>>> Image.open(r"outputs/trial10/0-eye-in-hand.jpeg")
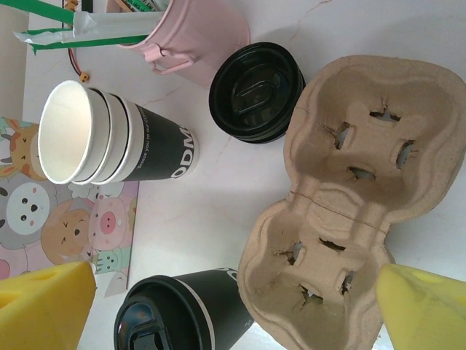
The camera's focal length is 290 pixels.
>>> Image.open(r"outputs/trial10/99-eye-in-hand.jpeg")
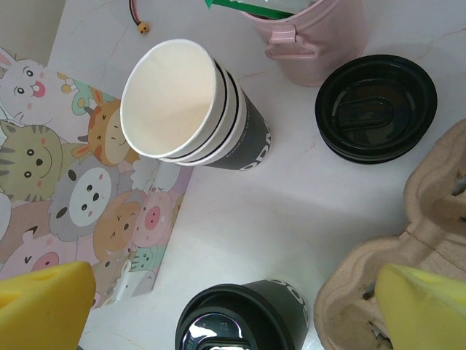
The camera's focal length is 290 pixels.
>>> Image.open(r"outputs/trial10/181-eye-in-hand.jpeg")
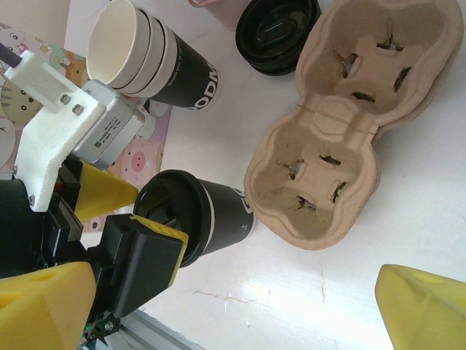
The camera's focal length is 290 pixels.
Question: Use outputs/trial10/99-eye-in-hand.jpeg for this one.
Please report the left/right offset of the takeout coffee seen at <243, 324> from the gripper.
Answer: Right by 0.2 in.

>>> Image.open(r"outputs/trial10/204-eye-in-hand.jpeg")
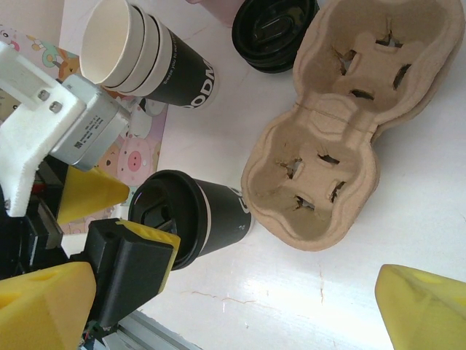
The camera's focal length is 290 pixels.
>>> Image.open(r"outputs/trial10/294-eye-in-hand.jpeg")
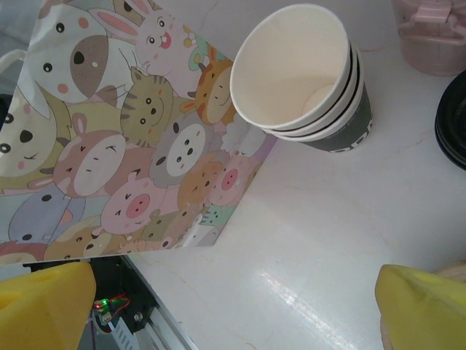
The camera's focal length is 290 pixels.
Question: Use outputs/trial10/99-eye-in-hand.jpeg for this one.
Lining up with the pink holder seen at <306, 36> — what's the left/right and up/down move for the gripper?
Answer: Right by 2.1 in, up by 2.7 in.

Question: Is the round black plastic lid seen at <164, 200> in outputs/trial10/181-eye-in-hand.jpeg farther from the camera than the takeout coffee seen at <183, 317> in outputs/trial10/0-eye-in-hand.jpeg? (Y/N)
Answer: Y.

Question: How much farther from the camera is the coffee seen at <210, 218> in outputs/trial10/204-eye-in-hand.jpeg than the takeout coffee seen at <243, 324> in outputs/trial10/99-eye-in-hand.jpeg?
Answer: 2.4 in.

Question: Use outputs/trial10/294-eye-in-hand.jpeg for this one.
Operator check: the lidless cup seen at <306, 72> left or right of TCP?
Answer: Right.

